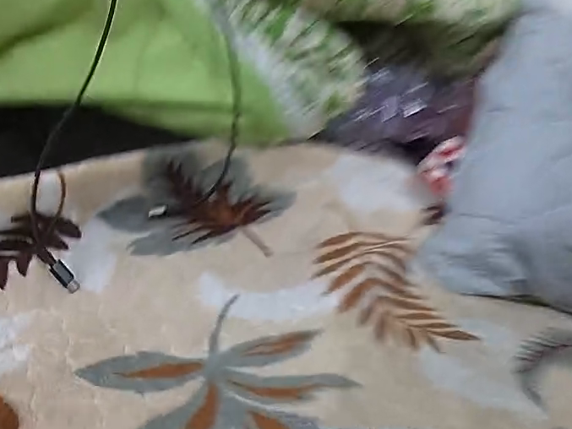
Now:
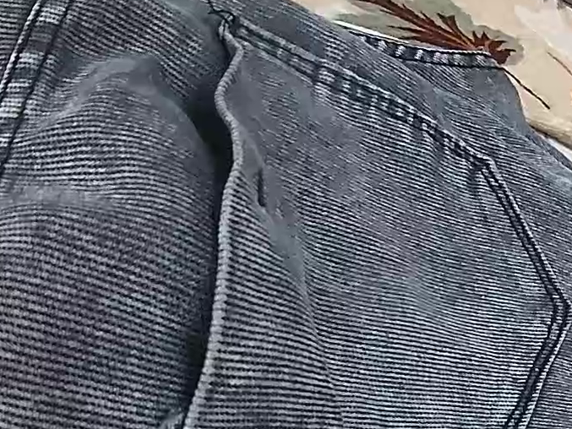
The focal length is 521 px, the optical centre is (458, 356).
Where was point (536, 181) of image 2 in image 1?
out of view
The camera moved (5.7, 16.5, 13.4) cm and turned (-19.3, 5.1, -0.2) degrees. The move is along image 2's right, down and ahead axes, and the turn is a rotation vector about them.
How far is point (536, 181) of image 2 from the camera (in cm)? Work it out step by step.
In image 1: out of view, so can't triangulate
Depth ≈ 18.0 cm
